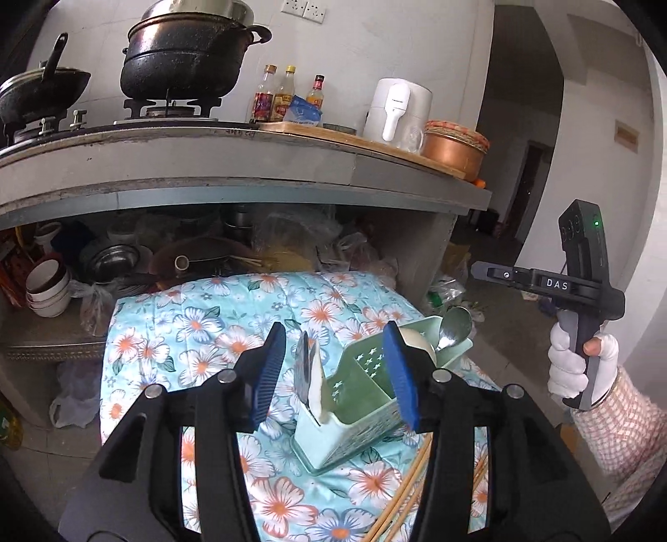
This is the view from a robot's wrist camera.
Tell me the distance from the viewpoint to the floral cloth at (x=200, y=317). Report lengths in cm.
Roughly 33.9 centimetres.
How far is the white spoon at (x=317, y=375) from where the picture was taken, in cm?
Roughly 15.1 centimetres.
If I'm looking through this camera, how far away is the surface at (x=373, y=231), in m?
Roughly 0.942 metres.
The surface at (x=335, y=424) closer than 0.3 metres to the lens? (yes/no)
Yes.
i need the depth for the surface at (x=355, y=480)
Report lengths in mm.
Roughly 201 millimetres.
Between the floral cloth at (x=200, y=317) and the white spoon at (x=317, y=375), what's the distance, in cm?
Roughly 26.7 centimetres.
